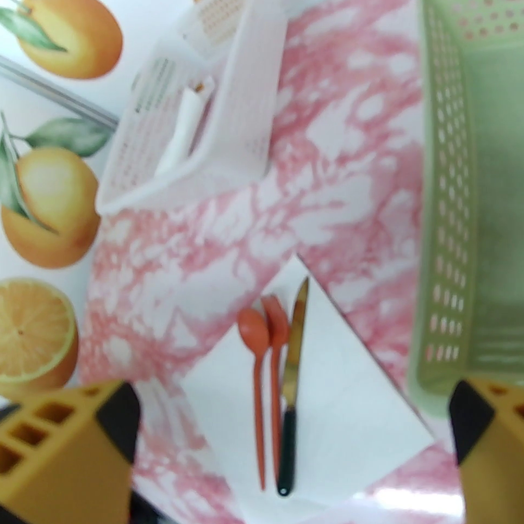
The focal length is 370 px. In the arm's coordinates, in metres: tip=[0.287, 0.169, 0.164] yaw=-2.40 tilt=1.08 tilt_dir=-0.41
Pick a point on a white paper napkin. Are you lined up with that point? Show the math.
White paper napkin: at (358, 430)
Spot straight below the gripper: (407, 399)
Offset right in the picture ≈ -0.073 m
Offset up in the picture ≈ -0.024 m
Picture right, in the arm's axes = (cos(yaw), sin(yaw)) = (cos(-2.40), sin(-2.40)) = (-0.737, -0.675)
Picture up, in the arm's axes = (-sin(yaw), cos(yaw)) = (0.675, -0.737)
Move = offset right × picture right + offset up × picture up = -0.073 × (-0.737, -0.675) + (-0.024) × (0.675, -0.737) = (0.038, 0.067) m
New position = tip + move = (0.287, 0.169) + (0.038, 0.067) = (0.325, 0.236) m
Length of the move = √(0.038² + 0.067²) = 0.077 m
Lined up (within 0.02 m)? 0.077 ≥ 0.02, so no
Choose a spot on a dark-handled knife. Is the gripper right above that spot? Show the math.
Dark-handled knife: at (286, 476)
Spot straight below the gripper: (407, 399)
Offset right in the picture ≈ -0.136 m
Offset up in the picture ≈ -0.068 m
Picture right, in the arm's axes = (cos(yaw), sin(yaw)) = (cos(-2.40), sin(-2.40)) = (-0.737, -0.675)
Picture up, in the arm's axes = (-sin(yaw), cos(yaw)) = (0.675, -0.737)
Move = offset right × picture right + offset up × picture up = -0.136 × (-0.737, -0.675) + (-0.068) × (0.675, -0.737) = (0.054, 0.142) m
New position = tip + move = (0.287, 0.169) + (0.054, 0.142) = (0.341, 0.311) m
Length of the move = √(0.054² + 0.142²) = 0.152 m
Lined up (within 0.02 m)? 0.152 ≥ 0.02, so no
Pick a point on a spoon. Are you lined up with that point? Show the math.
Spoon: at (252, 324)
Spot straight below the gripper: (407, 399)
Offset right in the picture ≈ -0.158 m
Offset up in the picture ≈ 0.069 m
Picture right, in the arm's axes = (cos(yaw), sin(yaw)) = (cos(-2.40), sin(-2.40)) = (-0.737, -0.675)
Picture up, in the arm's axes = (-sin(yaw), cos(yaw)) = (0.675, -0.737)
Move = offset right × picture right + offset up × picture up = -0.158 × (-0.737, -0.675) + 0.069 × (0.675, -0.737) = (0.163, 0.056) m
New position = tip + move = (0.287, 0.169) + (0.163, 0.056) = (0.450, 0.225) m
Length of the move = √(0.163² + 0.056²) = 0.172 m
Lined up (within 0.02 m)? 0.172 ≥ 0.02, so no
